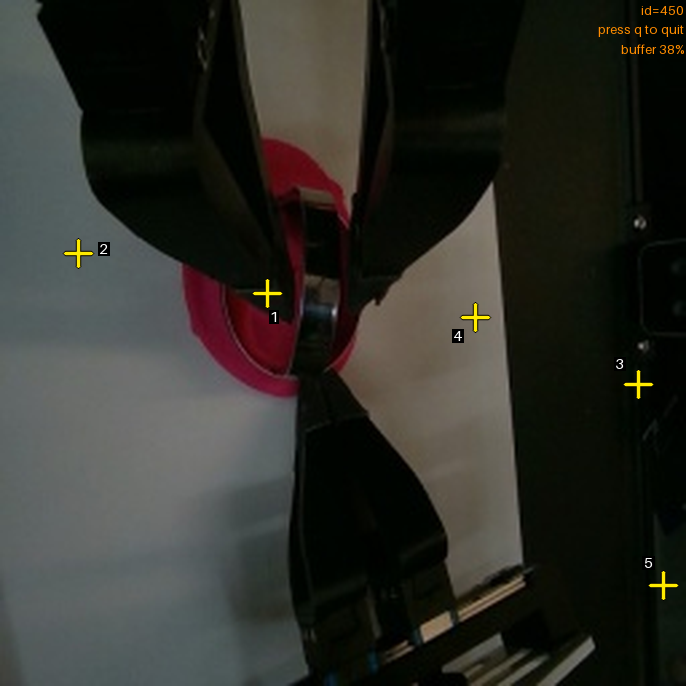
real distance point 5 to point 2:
38.6 cm.
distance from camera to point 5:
28.8 cm.
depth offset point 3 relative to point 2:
9.6 cm.
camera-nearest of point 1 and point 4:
Point 1.
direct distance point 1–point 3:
27.0 cm.
